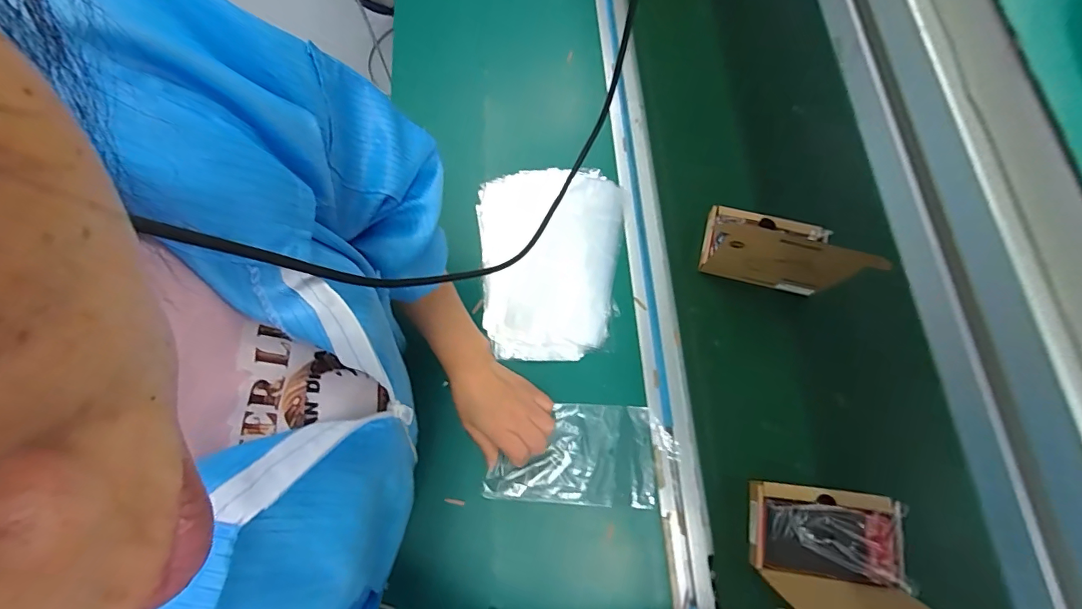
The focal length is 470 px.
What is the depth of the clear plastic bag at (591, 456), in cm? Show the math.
Opposite edges: (486, 472), (657, 482)
Actual size ≈ 18.3 cm
Size in pixels = √((657 − 486)² + (482 − 472)²) = 171 px
Depth = focal length × actual size ÷ size in pixels = 470 × 18.3 ÷ 171 = 50.3 cm
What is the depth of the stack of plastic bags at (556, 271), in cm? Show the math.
Opposite edges: (550, 167), (549, 362)
Actual size ≈ 23.2 cm
Size in pixels = √((550 − 549)² + (362 − 167)²) = 195 px
Depth = focal length × actual size ÷ size in pixels = 470 × 23.2 ÷ 195 = 55.9 cm
